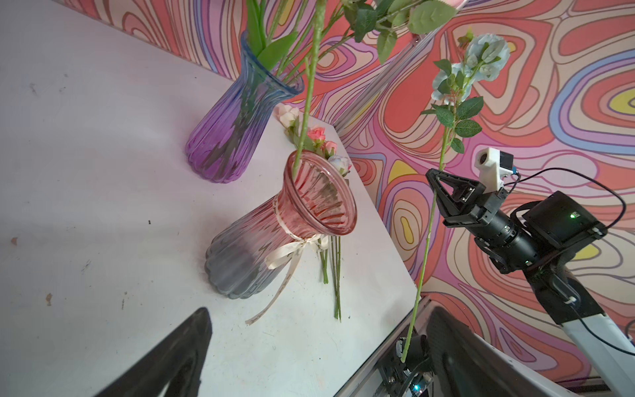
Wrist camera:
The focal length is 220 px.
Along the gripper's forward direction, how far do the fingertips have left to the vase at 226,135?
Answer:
Approximately 11.4 inches.
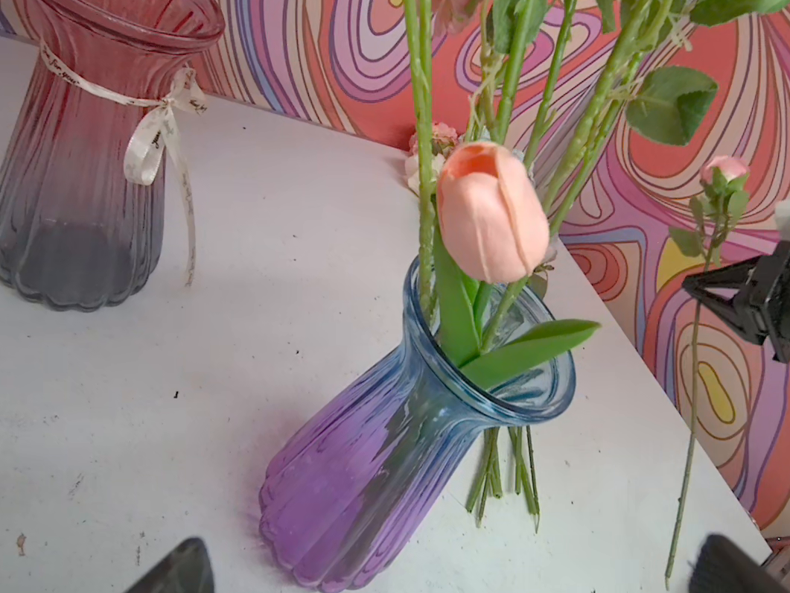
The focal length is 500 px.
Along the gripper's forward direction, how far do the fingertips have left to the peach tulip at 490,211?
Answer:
Approximately 3.0 inches.
